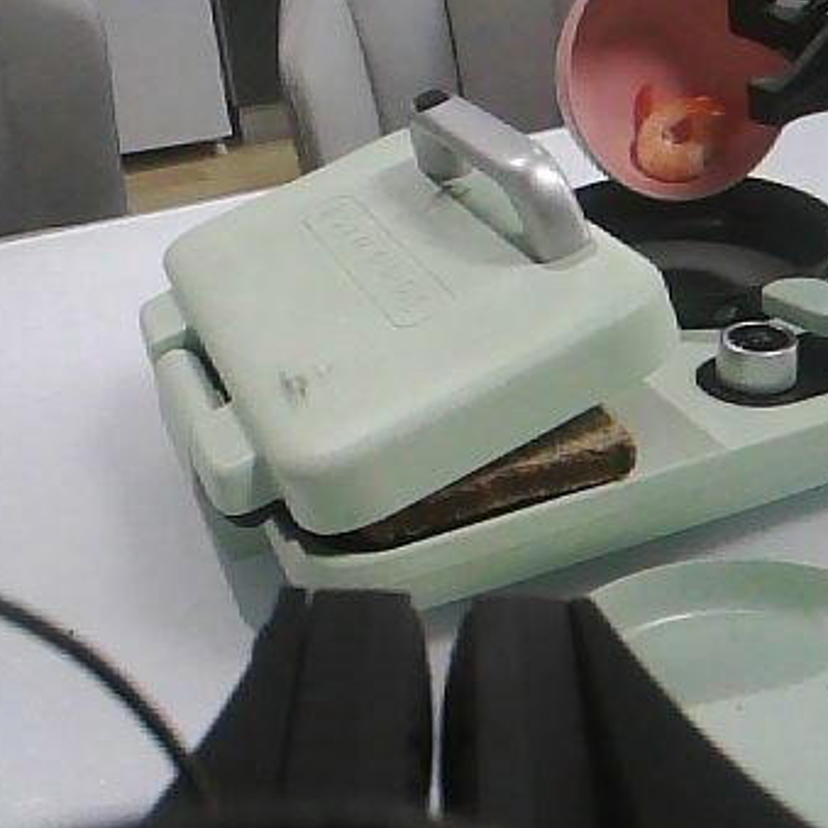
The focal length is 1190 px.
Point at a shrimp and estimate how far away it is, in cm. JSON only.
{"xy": [677, 142], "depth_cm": 64.1}
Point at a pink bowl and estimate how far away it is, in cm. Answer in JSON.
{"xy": [650, 18], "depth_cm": 63.9}
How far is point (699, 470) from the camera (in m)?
0.47
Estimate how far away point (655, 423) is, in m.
0.50
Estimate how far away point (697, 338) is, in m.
0.56
